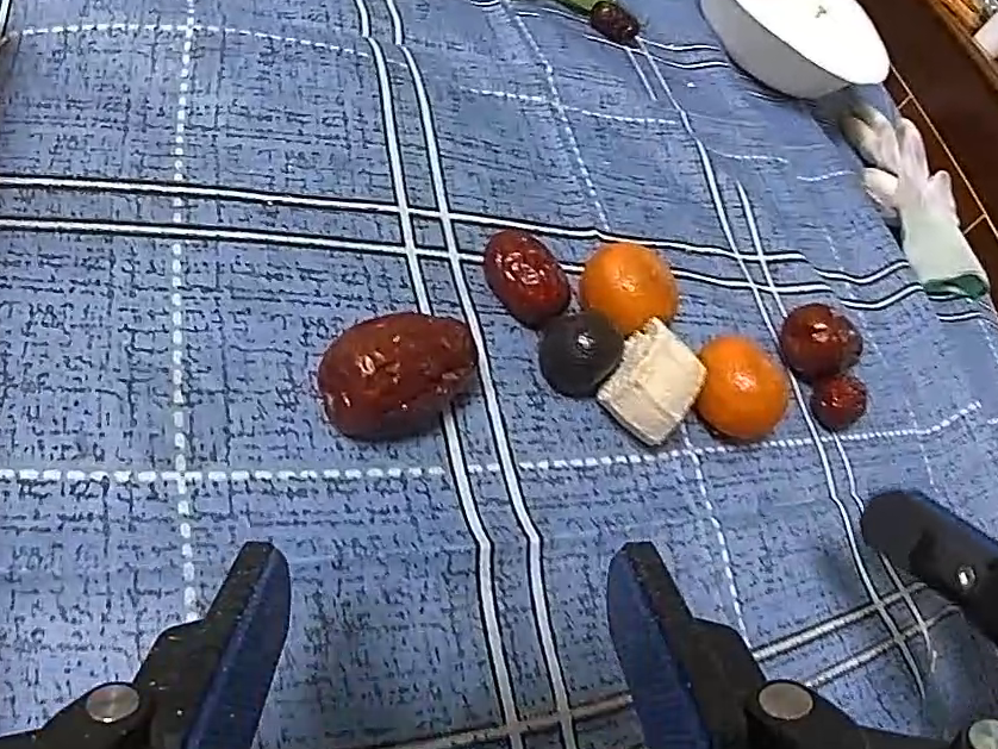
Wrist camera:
The physical width of the dark round fruit comes out to 24 mm.
The physical width of the pale cut chunk comes out to 31 mm.
Between the pale cut chunk and the largest, the nearer to the camera turns out to be the largest.
Seen from the camera, the dark round fruit lies at a depth of 209 mm.
